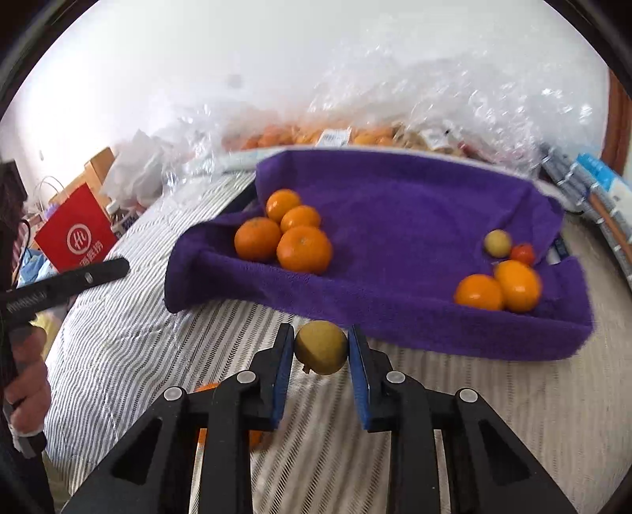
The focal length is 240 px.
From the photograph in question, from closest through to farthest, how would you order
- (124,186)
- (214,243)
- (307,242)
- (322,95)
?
(307,242)
(214,243)
(322,95)
(124,186)

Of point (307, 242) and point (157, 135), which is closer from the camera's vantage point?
point (307, 242)

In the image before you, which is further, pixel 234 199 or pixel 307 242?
pixel 234 199

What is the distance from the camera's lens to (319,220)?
0.208 meters

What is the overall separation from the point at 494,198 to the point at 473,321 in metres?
0.183

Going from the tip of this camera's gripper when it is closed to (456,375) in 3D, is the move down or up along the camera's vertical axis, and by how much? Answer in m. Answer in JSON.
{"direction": "down", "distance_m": 0.028}

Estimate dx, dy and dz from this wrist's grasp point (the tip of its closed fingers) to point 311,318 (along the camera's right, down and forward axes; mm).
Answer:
(-7, -3, 33)

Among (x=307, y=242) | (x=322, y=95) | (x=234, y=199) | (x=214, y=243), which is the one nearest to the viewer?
(x=307, y=242)

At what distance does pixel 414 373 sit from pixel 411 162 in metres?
0.231

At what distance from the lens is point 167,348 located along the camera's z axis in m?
0.161

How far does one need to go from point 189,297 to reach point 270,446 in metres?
0.131

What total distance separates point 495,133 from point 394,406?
1.192 ft

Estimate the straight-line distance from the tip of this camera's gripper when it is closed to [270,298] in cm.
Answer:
5.4

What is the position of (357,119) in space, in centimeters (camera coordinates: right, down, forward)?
(6.2, -24.6, 34.4)

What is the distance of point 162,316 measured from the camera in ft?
0.606

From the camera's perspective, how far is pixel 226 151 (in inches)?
13.28

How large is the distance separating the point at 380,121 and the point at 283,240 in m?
0.298

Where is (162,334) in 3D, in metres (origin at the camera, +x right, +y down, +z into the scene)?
(-0.134, 0.056, 0.171)

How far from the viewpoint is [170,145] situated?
1.700ft

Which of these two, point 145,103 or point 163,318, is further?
point 145,103

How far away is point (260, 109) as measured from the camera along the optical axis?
0.417 metres

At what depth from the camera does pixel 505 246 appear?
158mm

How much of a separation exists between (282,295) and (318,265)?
0.034 m

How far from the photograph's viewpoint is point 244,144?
1.136 ft

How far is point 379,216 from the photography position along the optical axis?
0.225m

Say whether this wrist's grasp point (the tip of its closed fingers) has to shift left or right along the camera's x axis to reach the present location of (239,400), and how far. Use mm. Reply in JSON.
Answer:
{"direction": "left", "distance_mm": 25}

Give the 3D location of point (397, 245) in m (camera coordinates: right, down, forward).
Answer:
(0.065, -0.020, 0.197)
